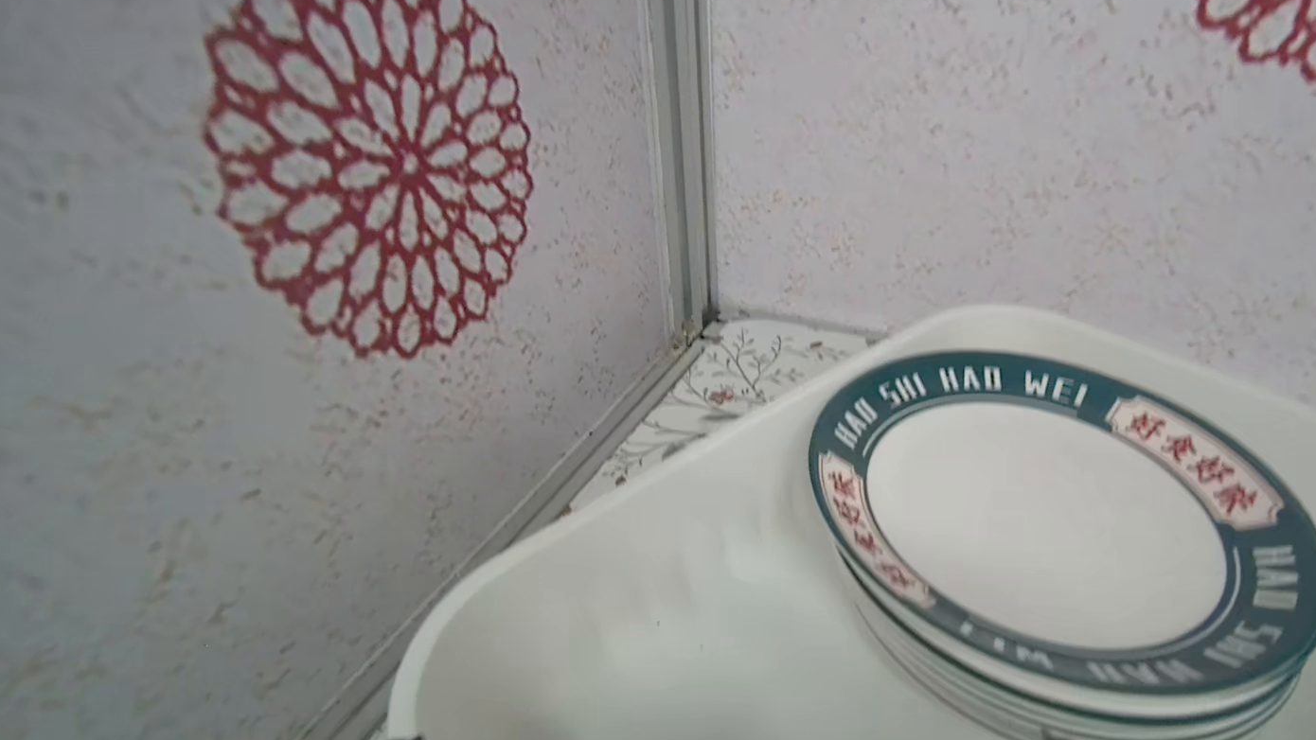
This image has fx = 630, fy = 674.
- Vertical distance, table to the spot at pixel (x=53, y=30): 8.7 in
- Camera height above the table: 9.0 in
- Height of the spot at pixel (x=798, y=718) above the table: 0.0 in
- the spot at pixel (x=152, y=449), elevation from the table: 3.9 in
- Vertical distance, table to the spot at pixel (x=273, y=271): 5.4 in
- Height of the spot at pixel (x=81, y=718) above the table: 1.2 in
